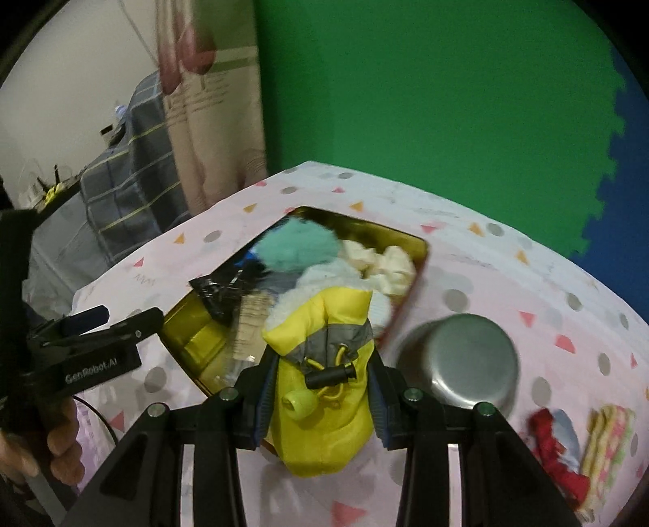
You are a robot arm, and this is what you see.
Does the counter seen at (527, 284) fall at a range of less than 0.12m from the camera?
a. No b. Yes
a.
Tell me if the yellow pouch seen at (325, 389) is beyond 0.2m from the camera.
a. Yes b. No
b.
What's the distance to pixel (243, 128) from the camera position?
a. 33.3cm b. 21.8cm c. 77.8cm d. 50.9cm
d.
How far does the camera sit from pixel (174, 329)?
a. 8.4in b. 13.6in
a.
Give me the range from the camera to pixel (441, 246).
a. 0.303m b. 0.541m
a.
